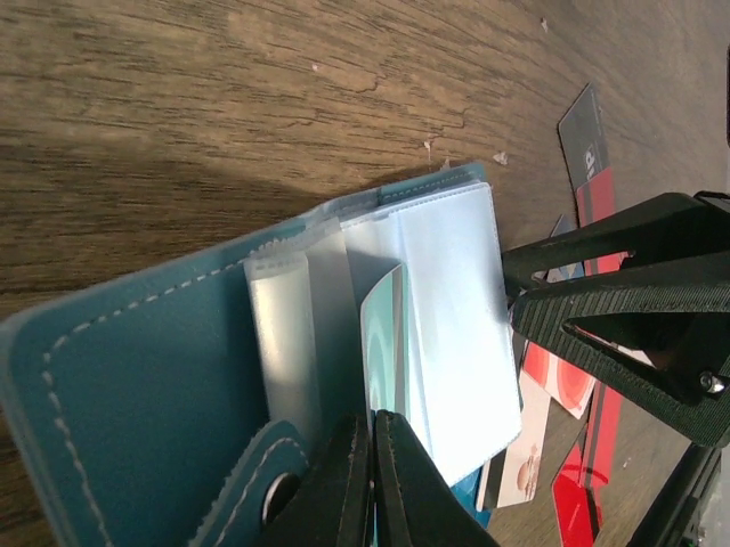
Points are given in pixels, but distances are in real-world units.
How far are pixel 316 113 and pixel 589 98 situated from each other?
19.3 cm

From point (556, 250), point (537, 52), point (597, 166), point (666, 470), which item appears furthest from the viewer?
point (666, 470)

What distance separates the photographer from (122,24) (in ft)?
0.27

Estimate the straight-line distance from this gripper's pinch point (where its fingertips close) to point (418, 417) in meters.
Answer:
0.04

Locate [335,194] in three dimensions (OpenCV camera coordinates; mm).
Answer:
(-9, -23, 121)

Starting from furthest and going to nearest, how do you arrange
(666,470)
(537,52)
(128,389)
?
(666,470), (537,52), (128,389)

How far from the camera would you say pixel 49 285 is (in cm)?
7.7

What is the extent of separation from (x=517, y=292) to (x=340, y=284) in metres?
0.09

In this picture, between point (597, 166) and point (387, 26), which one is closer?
point (387, 26)

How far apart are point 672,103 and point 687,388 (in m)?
0.32

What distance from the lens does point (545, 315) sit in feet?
0.48

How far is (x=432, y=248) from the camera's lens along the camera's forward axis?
0.14 metres

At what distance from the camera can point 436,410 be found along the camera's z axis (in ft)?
0.46

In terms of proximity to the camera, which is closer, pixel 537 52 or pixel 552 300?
pixel 552 300

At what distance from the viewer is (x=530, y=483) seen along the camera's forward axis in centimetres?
21.0

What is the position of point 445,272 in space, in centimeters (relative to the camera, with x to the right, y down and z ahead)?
(2.4, -0.1, 13.9)

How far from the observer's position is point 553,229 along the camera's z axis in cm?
21.8

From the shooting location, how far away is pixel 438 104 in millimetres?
150

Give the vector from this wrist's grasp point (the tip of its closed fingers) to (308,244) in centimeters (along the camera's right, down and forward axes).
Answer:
(-1.5, -4.3, 1.2)

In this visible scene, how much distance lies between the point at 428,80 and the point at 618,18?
20.3cm

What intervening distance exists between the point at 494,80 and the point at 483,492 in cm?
16.5

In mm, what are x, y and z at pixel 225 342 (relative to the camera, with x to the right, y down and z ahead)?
(-30, 14, 93)

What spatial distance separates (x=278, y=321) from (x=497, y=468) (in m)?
0.14

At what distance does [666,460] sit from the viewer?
1.375ft

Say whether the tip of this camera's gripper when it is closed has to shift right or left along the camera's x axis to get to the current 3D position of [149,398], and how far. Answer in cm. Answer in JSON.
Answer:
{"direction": "left", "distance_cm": 4.0}

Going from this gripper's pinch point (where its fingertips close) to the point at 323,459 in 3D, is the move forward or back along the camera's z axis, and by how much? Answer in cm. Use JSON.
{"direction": "back", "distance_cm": 2.5}

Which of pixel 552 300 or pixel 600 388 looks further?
pixel 600 388
